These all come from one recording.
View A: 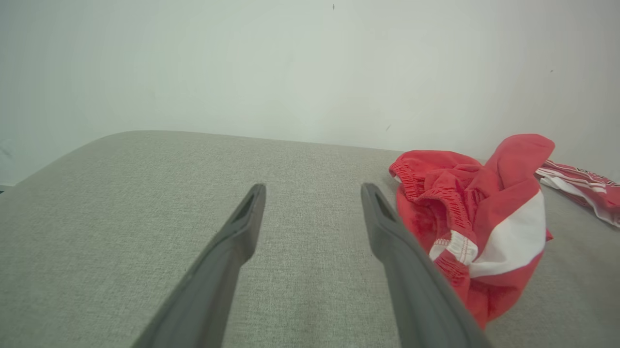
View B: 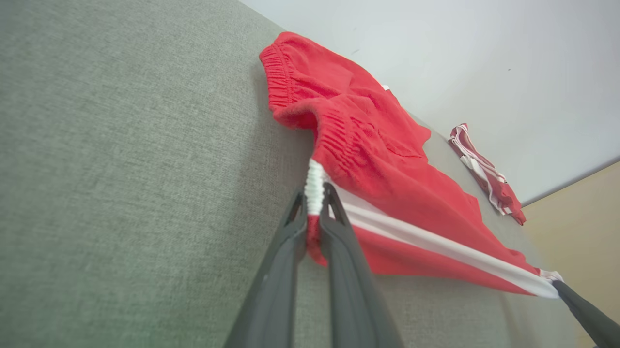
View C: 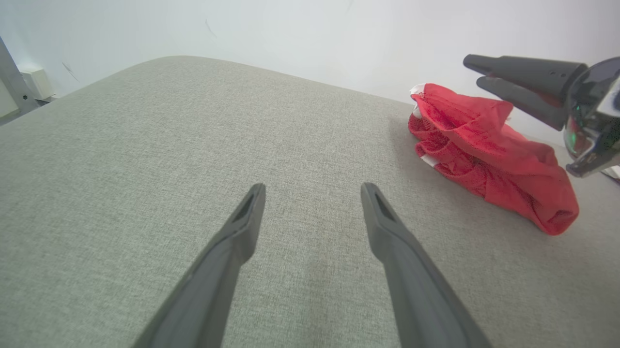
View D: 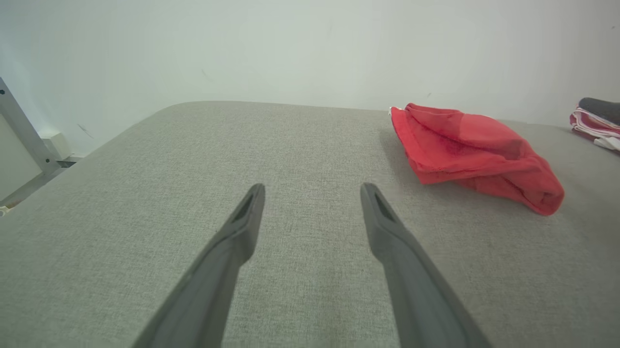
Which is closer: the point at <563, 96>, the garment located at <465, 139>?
The garment located at <465, 139>.

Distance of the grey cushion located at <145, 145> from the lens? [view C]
About 213 millimeters.

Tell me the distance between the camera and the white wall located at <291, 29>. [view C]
About 537 millimeters.

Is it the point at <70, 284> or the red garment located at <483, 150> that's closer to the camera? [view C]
The point at <70, 284>.

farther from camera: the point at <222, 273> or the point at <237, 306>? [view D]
The point at <237, 306>.

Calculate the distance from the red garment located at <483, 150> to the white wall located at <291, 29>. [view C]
About 515 millimeters.

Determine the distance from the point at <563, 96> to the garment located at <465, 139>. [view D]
About 668 millimeters.

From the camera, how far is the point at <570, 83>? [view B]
About 670 millimeters.

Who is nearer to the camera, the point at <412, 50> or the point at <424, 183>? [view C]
The point at <424, 183>.

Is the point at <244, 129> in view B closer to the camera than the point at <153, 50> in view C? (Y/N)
Y.

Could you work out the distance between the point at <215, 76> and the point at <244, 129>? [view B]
About 49 millimeters.

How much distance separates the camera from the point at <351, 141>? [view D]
About 328 millimeters.

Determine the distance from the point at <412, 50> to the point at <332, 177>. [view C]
About 490 millimeters.

